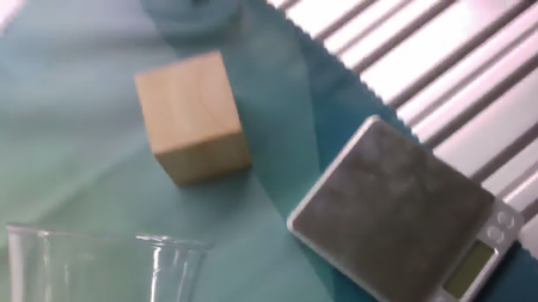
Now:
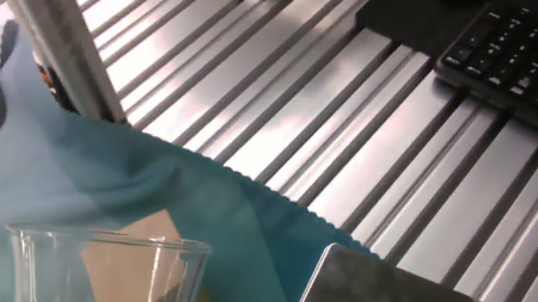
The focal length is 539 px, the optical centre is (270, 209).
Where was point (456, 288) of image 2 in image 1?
[483, 184]
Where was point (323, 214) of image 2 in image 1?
[374, 86]
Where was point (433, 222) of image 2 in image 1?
[483, 115]
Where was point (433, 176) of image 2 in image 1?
[499, 66]
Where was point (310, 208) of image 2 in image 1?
[363, 77]
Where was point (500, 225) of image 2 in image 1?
out of view
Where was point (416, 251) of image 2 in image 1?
[457, 141]
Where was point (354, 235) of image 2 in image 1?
[400, 112]
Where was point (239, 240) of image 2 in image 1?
[287, 96]
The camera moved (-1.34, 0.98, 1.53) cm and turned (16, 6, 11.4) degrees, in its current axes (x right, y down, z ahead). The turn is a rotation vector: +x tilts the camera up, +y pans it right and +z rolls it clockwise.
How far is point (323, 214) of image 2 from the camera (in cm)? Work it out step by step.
Same point in image 1: (374, 86)
Lens distortion: small
Corrected for the turn = (374, 86) rotated by (-16, -6, -11.4) degrees = (304, 227)
Disparity in x = 304 − 323 = -19 px
Pixels from centre = 304 − 270 = 34 px
Depth = (focal length × move right − pixels from centre × move ahead) / disparity = (539 × (-1.34) − 34 × 1.53) / (-19) = (-722.26 − 52.02) / (-19) = -774.28 / (-19) = 40.8 cm
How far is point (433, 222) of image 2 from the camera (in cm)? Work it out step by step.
Same point in image 1: (483, 115)
Lens distortion: small
Corrected for the turn = (483, 115) rotated by (-16, -6, -11.4) degrees = (410, 234)
Disparity in x = 410 − 433 = -23 px
Pixels from centre = 410 − 270 = 140 px
Depth = (focal length × move right − pixels from centre × move ahead) / disparity = (539 × (-1.34) − 140 × 1.53) / (-23) = (-722.26 − 214.2) / (-23) = -936.46 / (-23) = 40.7 cm
